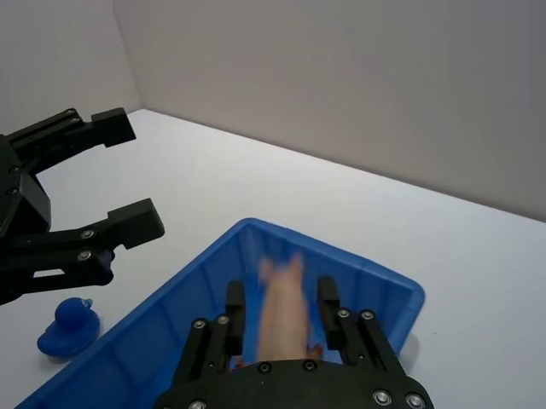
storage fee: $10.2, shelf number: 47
Is point (376, 97) located more distant from the camera compared to point (334, 143)?
no
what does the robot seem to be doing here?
it looks like it's moving a blurry tan thing into or out of a blue bin.
When you look at this picture and think about how far things are from the camera, which would you say is nearer, point (426, 238) or point (440, 294)?
point (440, 294)
So how far away from us is the small blue duck toy at pixel (68, 328) in this picture (cm)? A rough figure will do. Say it as you would aloud.
thirty centimetres
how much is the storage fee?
the storage fee is $10.2.
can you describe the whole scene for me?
a blue plastic bin sits on a white surface with plain pale walls behind it. one black gripper reaches in from the bottom with a blurry tan object between its fingers, and another black gripper comes in from the left. a little blue duck sits on the surface beside the bin, and some reddish bits show inside the bin.
Estimate the distance from the camera to point (171, 52). [cm] A rough figure will do. Say it as you would aloud.
sixty-six centimetres
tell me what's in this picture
two black grippers by a blue bin on a white surface, with a blurry tan object in front of the bin's inside and a blue rubber duck off to the left.
